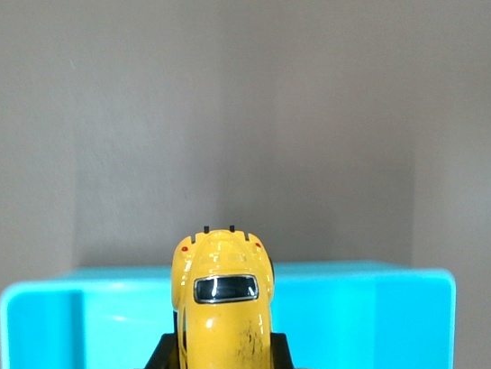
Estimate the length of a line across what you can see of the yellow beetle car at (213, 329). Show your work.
True size: about 4.0 cm
Edges: (177, 330), (270, 329)
Size in the image = sqrt((270 - 177)^2 + (330 - 329)^2) = 93 px
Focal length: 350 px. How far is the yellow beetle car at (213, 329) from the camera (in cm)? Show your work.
Distance from the camera = focal length * true size / size in the image = 350 * 4.0 / 93 = 15.1 cm
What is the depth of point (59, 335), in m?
0.292
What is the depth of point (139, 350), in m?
0.329
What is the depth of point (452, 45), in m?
0.369
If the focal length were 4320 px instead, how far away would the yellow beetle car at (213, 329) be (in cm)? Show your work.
Distance from the camera = focal length * true size / size in the image = 4320 * 4.0 / 93 = 185.8 cm
